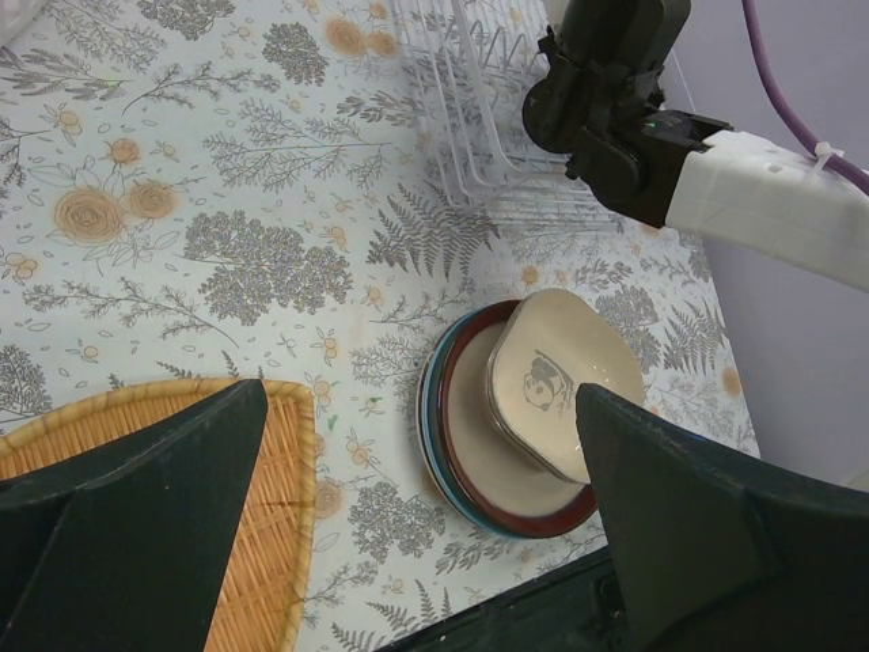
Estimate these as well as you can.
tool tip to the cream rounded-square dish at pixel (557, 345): 353 millimetres
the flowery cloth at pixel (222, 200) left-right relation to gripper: left
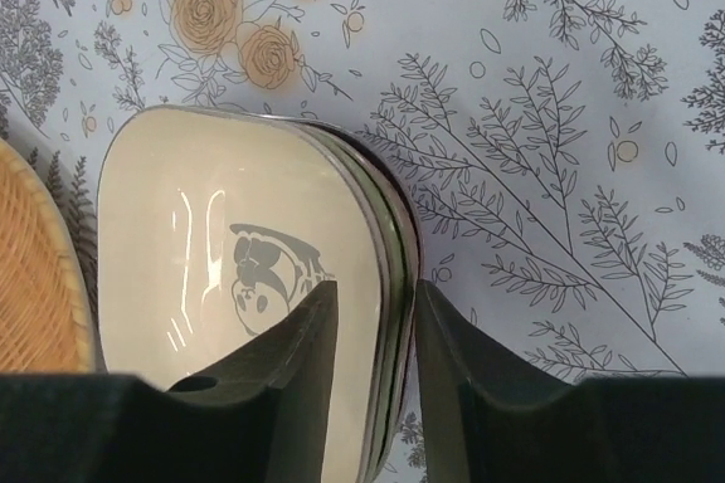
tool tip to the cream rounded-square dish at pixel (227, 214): 88 millimetres
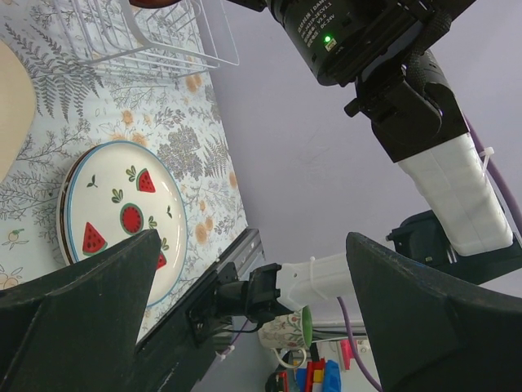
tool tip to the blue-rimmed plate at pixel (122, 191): 295 millimetres
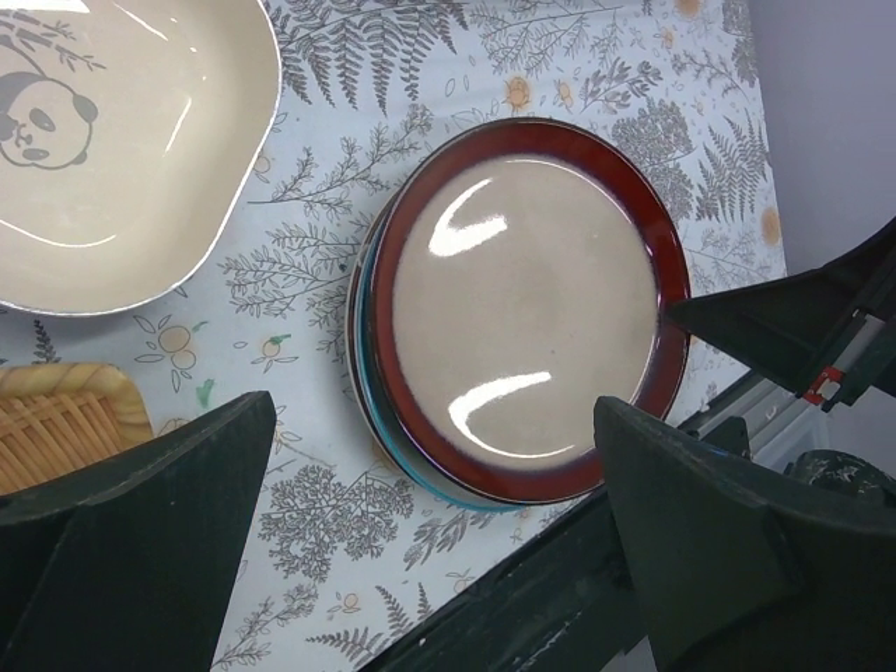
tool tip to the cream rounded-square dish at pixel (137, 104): 171 millimetres
